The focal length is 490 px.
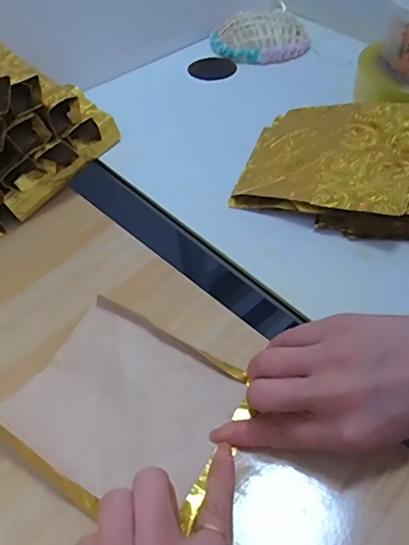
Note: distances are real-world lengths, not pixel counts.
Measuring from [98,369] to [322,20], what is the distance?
562 mm

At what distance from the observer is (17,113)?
1.292 ft

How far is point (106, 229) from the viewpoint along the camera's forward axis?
429 millimetres

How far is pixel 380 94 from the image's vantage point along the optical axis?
470mm

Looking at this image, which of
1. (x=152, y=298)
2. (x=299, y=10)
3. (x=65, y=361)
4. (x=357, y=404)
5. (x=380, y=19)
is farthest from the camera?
(x=299, y=10)

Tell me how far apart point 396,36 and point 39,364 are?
426 mm

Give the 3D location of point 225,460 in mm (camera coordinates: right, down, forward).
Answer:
(12, 108, 290)

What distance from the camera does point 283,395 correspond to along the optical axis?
269 millimetres

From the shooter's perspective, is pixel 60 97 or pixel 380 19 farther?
pixel 380 19

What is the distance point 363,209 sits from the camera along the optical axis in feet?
1.21

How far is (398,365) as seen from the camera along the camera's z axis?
25.3cm

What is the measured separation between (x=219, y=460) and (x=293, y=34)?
20.18 inches

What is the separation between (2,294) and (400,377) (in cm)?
30.4

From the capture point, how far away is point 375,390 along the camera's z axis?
25.4 centimetres

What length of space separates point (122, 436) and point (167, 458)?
0.102ft

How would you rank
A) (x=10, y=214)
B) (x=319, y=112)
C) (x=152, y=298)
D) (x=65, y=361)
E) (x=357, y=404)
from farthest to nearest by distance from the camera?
(x=319, y=112)
(x=10, y=214)
(x=152, y=298)
(x=65, y=361)
(x=357, y=404)

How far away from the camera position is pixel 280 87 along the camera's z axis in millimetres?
584

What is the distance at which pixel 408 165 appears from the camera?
388 mm

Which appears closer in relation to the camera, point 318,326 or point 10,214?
point 318,326

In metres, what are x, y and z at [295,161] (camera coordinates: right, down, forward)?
(0.082, -0.100, 0.434)

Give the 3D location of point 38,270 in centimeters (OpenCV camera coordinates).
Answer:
(-13.5, -0.2, 41.4)

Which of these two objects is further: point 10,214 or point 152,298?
point 10,214

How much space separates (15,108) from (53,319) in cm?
17.1
